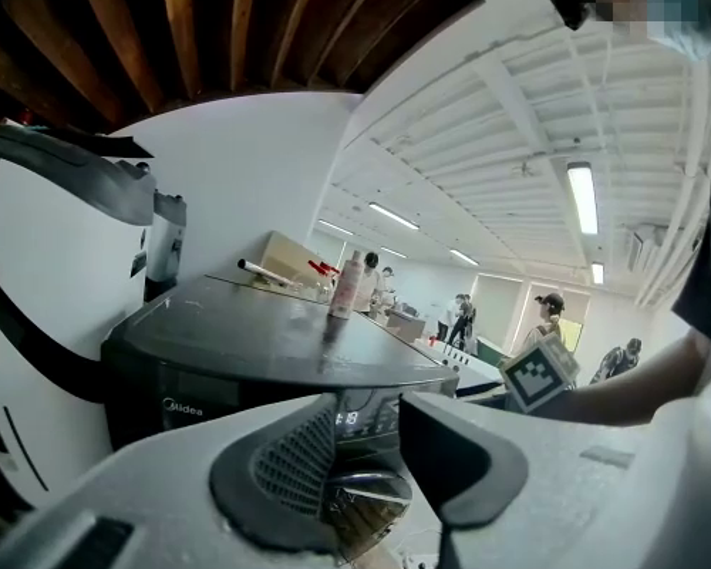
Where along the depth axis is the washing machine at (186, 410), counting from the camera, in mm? It's roughly 185 mm from the lens.
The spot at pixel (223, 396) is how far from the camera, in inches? That's 7.9 in.
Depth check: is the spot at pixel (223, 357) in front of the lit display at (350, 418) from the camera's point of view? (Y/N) Y
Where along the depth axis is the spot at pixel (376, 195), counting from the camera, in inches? That's 159.6 in.
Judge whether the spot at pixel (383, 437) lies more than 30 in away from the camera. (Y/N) N
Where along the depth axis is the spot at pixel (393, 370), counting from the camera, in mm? That's 360 mm.
